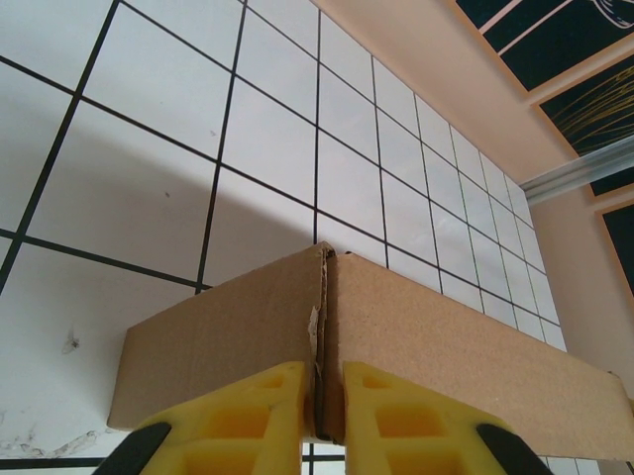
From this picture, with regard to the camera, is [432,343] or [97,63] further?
[97,63]

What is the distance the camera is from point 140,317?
0.224 meters

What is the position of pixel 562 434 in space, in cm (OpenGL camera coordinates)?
(11.1, -8.8, -17.4)

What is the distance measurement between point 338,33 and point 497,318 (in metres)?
0.440

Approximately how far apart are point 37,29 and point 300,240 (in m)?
0.226

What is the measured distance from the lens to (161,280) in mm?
239

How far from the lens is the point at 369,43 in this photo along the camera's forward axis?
55.4 cm

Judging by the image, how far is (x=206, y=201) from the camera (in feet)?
0.922

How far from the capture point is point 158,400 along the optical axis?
15.7cm

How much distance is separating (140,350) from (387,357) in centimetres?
13.6

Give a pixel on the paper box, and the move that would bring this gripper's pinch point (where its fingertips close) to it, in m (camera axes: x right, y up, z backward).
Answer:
(475,346), offset (0.058, -0.006, -0.051)

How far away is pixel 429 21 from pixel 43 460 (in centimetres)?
62.1

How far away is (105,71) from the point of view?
0.261 m

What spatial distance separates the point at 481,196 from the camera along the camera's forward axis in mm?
655

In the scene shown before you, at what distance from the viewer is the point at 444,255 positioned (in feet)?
1.623

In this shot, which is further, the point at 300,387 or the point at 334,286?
the point at 334,286

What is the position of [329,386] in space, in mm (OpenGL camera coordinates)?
(3, -35, -92)

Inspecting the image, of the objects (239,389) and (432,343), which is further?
(432,343)
